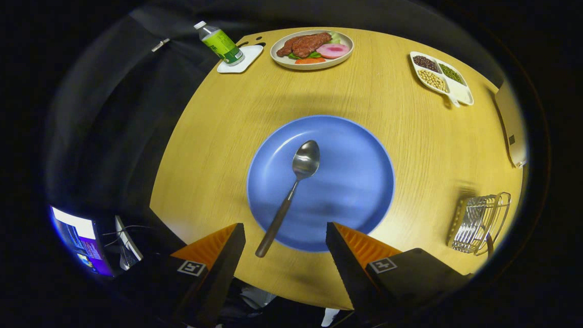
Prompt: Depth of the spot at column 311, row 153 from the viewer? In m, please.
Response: 0.246 metres.

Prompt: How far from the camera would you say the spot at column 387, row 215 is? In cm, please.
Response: 19.8 centimetres.

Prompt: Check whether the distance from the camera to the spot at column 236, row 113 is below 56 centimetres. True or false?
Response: True.

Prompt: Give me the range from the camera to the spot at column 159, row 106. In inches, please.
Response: 24.1 inches.

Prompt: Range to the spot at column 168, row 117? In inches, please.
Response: 27.1 inches.

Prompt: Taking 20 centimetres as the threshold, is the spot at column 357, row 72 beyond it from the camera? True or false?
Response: True.

